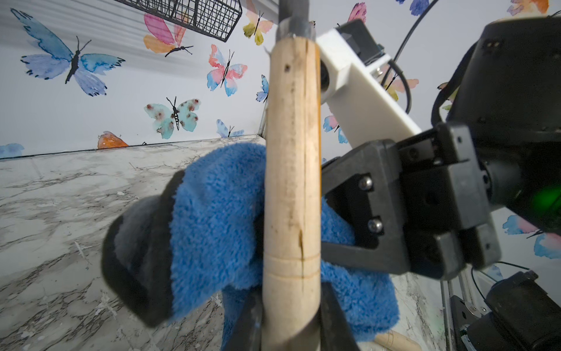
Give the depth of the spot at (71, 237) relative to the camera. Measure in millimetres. Depth: 266 mm.
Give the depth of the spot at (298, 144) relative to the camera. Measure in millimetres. Depth: 71 mm.
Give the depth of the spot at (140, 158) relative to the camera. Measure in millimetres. Depth: 444 mm.
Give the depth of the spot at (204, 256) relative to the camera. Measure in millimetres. Depth: 74 mm.
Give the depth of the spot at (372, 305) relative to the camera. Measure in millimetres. Depth: 100 mm.
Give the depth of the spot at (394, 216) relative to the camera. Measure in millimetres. Depth: 96 mm.
